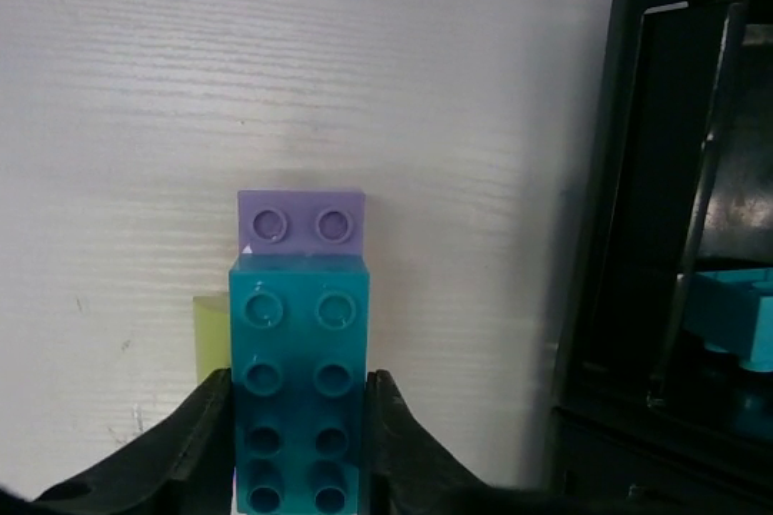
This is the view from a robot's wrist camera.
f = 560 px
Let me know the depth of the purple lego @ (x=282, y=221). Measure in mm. ~137 millimetres.
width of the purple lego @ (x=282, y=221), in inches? ~0.6 inches.
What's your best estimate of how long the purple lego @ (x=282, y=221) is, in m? ~0.030 metres.
